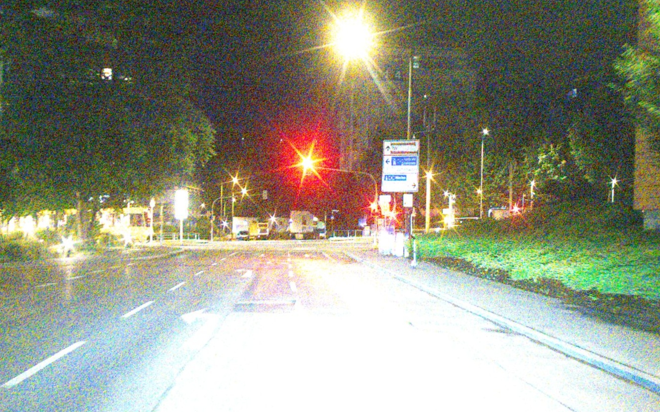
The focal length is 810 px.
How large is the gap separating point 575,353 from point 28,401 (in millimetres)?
6972

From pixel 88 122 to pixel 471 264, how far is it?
57.3 ft

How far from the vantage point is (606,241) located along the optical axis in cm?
2191

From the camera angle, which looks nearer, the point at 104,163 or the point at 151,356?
the point at 151,356

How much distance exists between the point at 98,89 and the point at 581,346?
31.0 metres

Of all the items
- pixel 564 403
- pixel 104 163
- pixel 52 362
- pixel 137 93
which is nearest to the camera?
pixel 564 403

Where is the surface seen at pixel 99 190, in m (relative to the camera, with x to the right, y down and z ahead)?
(-11.39, -0.72, 40.73)

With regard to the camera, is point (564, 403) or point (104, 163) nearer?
point (564, 403)

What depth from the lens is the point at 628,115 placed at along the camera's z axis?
12846 millimetres

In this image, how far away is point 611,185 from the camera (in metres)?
61.0

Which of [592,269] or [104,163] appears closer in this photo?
[592,269]

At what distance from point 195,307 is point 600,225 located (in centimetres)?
1354

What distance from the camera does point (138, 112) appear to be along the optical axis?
42.8 meters

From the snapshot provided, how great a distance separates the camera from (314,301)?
55.4 ft

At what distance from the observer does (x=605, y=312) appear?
14887mm

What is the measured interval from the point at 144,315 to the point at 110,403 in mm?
6761

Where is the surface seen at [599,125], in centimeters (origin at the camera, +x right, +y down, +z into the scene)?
(1991, -569, 5934)

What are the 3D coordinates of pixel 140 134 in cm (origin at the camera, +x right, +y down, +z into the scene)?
(-876, -317, 3812)

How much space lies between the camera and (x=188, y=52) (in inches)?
1554

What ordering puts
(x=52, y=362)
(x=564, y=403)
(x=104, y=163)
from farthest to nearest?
(x=104, y=163) → (x=52, y=362) → (x=564, y=403)

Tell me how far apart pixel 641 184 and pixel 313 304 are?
1106 centimetres

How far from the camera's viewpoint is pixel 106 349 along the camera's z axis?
9841mm

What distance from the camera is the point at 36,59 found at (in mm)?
36614
